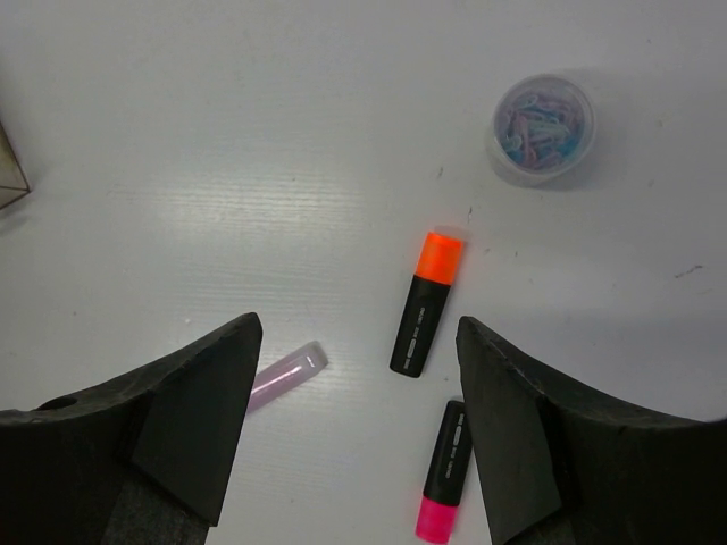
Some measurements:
Query: How far off is the orange marker at [425, 304] from the lilac marker at [286, 376]?
Result: 12.6 cm.
Query: From this vantage point, how far off is the pink marker at [443, 486]?
Result: 32.1 cm.
Query: Let me know the depth of the orange marker at [425, 304].
Result: 31.5 cm.
Query: Camera-to-lilac marker at [286, 376] range?
Result: 35.1 cm.
Query: Report the depth value at the surface at [700, 401].
Result: 30.2 cm.
Query: What's the distance between the surface at [700, 401] and the pink marker at [443, 486]?
Result: 18.7 cm.
Query: Give me the range from the camera to the surface at [116, 453].
Result: 6.8 cm.
